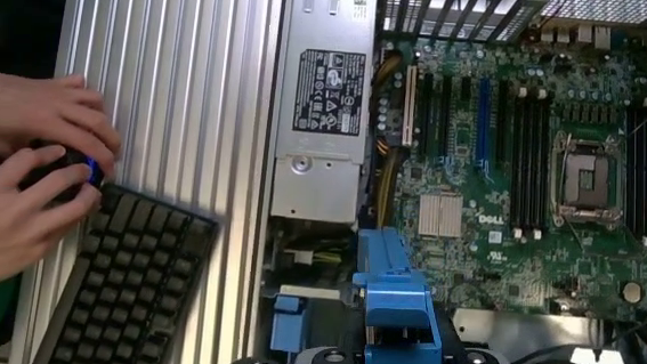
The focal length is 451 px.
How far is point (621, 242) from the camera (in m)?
0.47
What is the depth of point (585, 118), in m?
0.48
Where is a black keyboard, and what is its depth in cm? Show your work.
Pixel: (111, 292)
Edge pixels: (61, 298), (168, 341)
Apparent size = √((168 − 61)² + (341 − 298)²) = 115 px
True size ≈ 11.9 cm
Depth = focal length × true size / apparent size = 451 × 11.9 / 115 = 46.7 cm
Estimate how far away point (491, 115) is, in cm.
48.9
